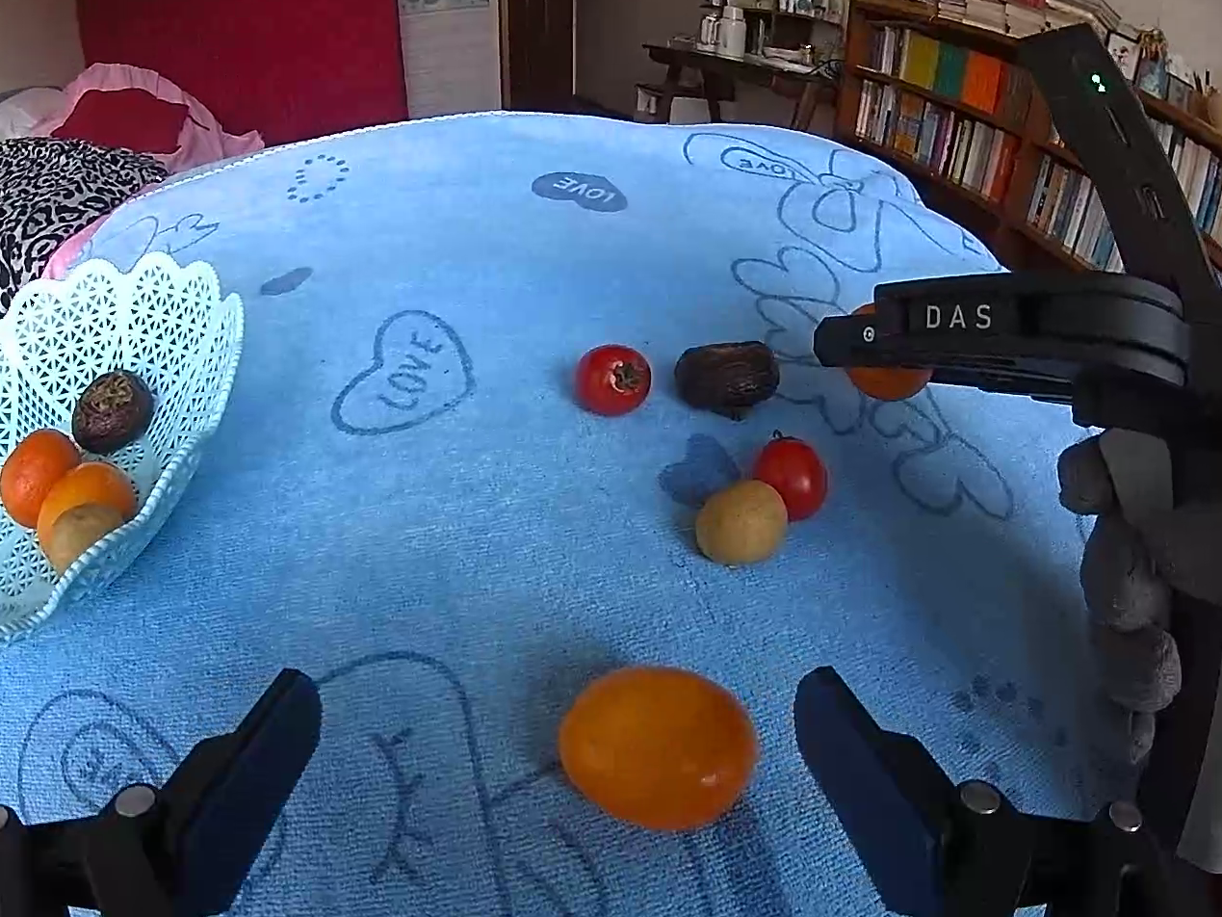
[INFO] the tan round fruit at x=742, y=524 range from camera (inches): 6.6
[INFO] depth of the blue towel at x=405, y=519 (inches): 7.5
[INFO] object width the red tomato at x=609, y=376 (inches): 1.1
